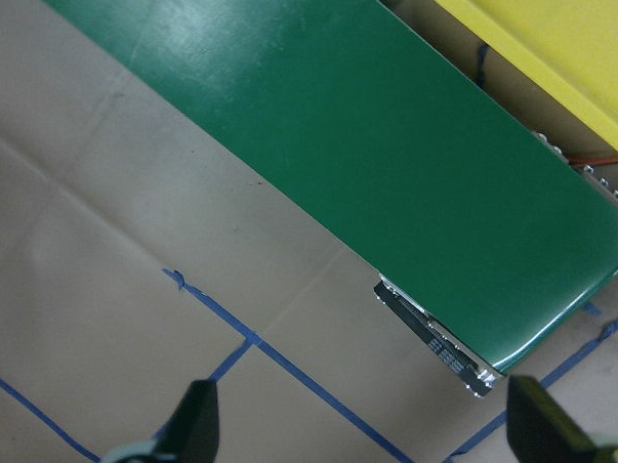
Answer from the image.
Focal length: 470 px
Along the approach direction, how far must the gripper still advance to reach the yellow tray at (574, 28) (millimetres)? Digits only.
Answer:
227
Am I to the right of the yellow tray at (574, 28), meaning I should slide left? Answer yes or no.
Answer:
no
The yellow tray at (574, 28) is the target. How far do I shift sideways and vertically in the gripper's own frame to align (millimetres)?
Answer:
183 to the right, 187 up
